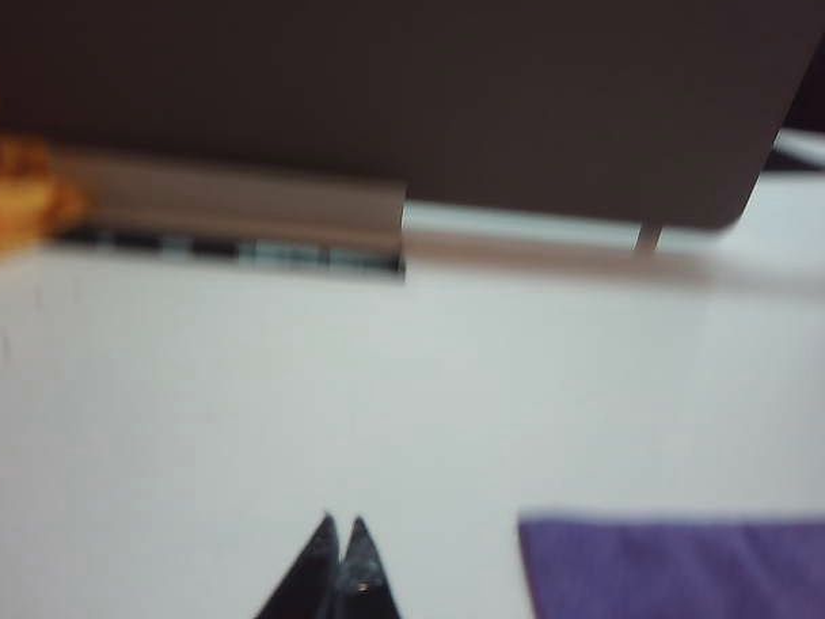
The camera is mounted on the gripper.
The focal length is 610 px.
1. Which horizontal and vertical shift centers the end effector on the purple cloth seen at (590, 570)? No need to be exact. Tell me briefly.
Move 112 millimeters right and 221 millimeters down.
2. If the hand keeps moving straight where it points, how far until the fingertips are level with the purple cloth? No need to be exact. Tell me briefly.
163 millimeters ahead.
